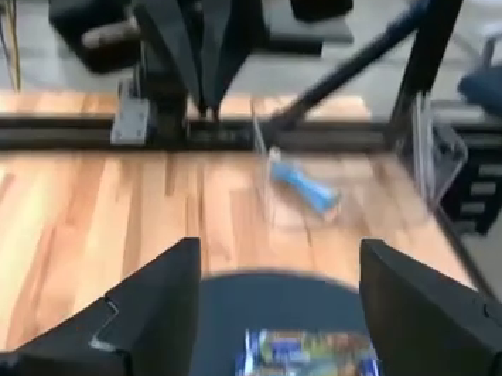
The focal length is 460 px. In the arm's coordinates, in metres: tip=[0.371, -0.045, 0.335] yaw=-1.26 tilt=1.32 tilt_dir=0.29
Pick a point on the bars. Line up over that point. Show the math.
Bars: at (313, 372)
Spot straight below the gripper: below the image
Error right in the image ~ 0.077 m
Error up in the image ~ 0.159 m
Image right, in the arm's axes = (cos(yaw), sin(yaw)) = (cos(-1.26), sin(-1.26)) = (0.306, -0.952)
Image up, in the arm's axes = (-sin(yaw), cos(yaw)) = (0.952, 0.306)
Move = error right * image right + error up * image up = 0.077 * (0.306, -0.952) + 0.159 * (0.952, 0.306) = (0.175, -0.025) m
Target = tip + move = (0.371, -0.045) + (0.175, -0.025) = (0.546, -0.070) m
Length of the move = sqrt(0.175**2 + (-0.025)**2) = 0.177 m
Already lined up (within 0.02 m)? 0.177 >= 0.02, so no
